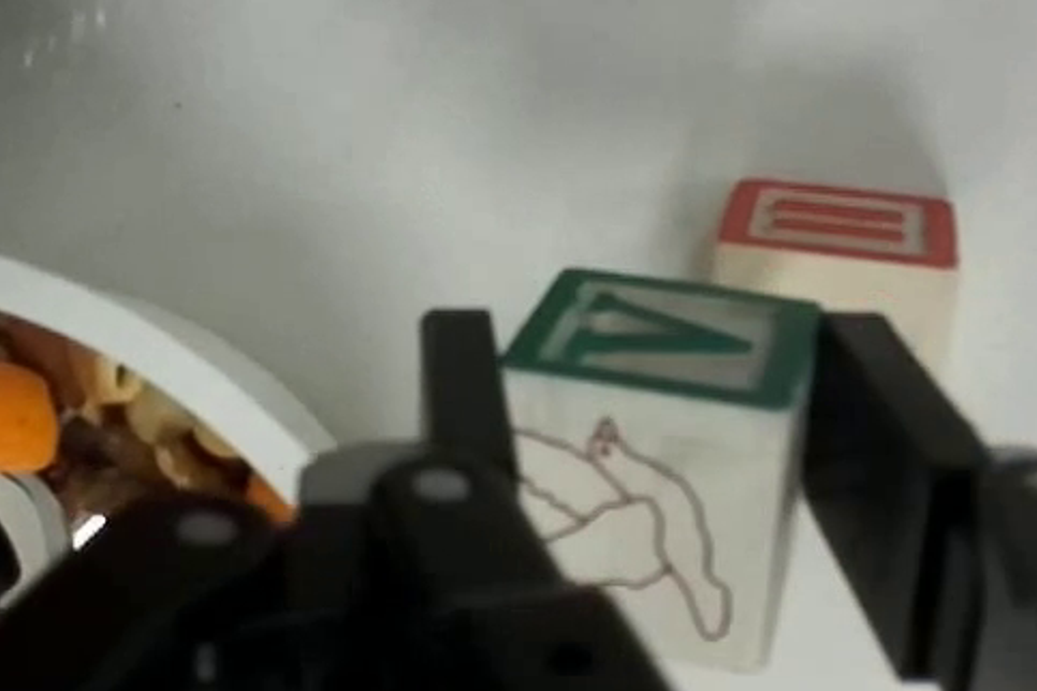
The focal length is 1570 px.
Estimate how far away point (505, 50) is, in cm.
22.8
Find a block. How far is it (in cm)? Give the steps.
Pixel: (853, 250)
Edges: (714, 254), (957, 289)
Size in the image = sqrt((957 - 714)**2 + (289 - 254)**2) = 246 px
Physical size ~ 2.9 cm
Distance from the camera = focal length * physical size / size in the image = 1570 * 2.9 / 246 = 18.5 cm
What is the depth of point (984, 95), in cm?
20.9
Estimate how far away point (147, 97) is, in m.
0.249
